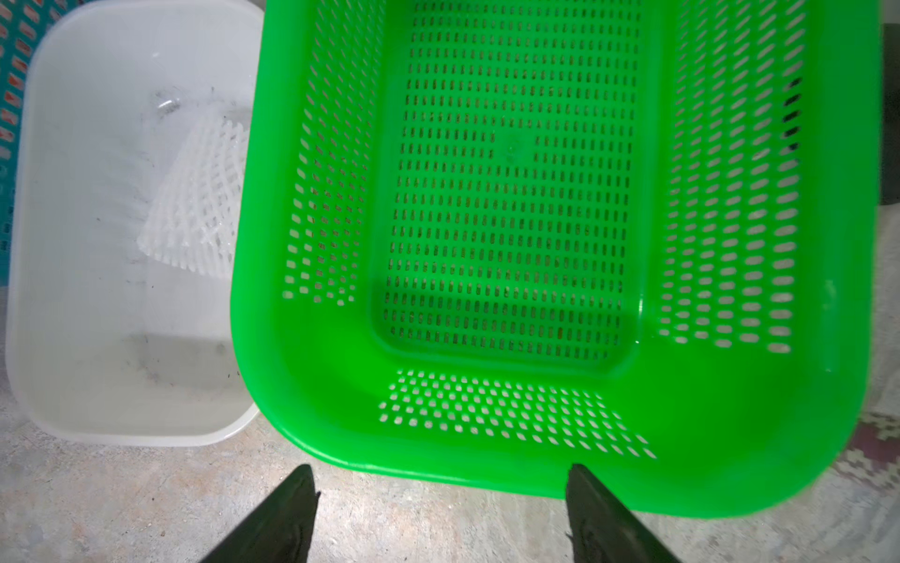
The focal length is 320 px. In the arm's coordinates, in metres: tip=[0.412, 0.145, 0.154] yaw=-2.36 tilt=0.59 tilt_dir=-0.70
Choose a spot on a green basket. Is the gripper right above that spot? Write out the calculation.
Green basket: at (554, 266)
Spot straight below the gripper: (444, 432)
Offset right in the image ≈ 0.075 m
Offset up in the image ≈ 0.087 m
Image right, in the arm's axes = (cos(yaw), sin(yaw)) = (cos(-2.36), sin(-2.36)) = (-0.710, -0.704)
Image up, in the arm's axes = (-sin(yaw), cos(yaw)) = (0.704, -0.710)
Move = offset right × image right + offset up × image up = 0.075 × (-0.710, -0.704) + 0.087 × (0.704, -0.710) = (0.008, -0.115) m
Target = tip + move = (0.412, 0.145) + (0.008, -0.115) = (0.420, 0.030) m
Distance to move = √(0.008² + (-0.115)²) = 0.115 m
Lined up (within 0.02 m)? 0.115 ≥ 0.02, so no
